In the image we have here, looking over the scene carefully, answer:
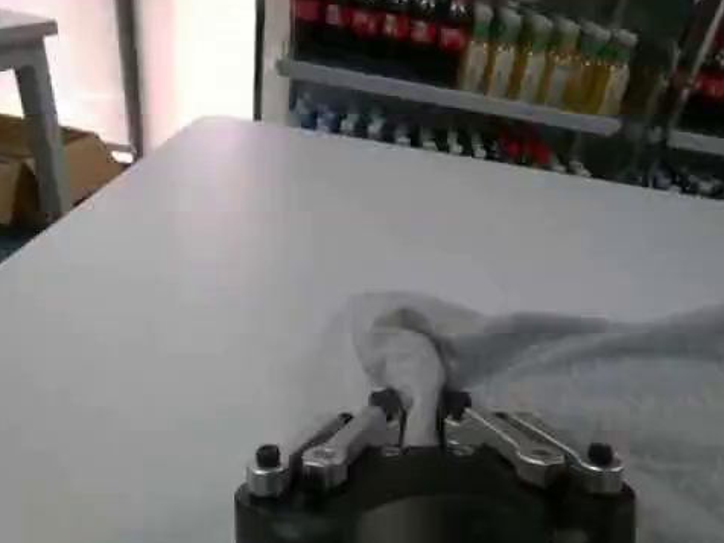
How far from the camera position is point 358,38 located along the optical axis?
4.095ft

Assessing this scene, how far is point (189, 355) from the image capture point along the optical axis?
0.813ft

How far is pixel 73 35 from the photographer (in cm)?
189.3

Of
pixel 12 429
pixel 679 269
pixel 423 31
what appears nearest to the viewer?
pixel 12 429

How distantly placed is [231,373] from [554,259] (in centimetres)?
26.9

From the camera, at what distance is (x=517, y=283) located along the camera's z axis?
1.150 ft

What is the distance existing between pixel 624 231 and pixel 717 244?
0.098 m

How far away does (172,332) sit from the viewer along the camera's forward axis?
0.854 feet

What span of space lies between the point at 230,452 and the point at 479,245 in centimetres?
25.6

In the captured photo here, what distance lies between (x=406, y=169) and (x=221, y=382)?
0.342m

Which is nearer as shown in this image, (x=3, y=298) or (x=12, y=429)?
(x=12, y=429)

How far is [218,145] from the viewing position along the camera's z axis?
1.637 feet

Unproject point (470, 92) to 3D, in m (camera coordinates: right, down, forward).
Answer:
(0.274, -0.450, 1.253)

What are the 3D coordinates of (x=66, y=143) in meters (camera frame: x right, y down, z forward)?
(-1.098, -0.475, 1.921)

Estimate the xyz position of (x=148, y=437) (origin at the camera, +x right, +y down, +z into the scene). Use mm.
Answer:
(-86, 67, 204)

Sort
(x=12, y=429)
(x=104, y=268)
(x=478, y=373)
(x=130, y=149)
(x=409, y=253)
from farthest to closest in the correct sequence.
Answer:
(x=130, y=149) → (x=409, y=253) → (x=104, y=268) → (x=478, y=373) → (x=12, y=429)

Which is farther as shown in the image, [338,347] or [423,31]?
[423,31]

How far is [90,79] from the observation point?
197.0 cm

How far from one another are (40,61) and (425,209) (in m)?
0.874

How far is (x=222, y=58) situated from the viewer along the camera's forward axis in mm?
1869

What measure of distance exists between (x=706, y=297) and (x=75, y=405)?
419mm

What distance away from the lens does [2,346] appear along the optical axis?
0.237 meters

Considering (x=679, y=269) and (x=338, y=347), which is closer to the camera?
(x=338, y=347)
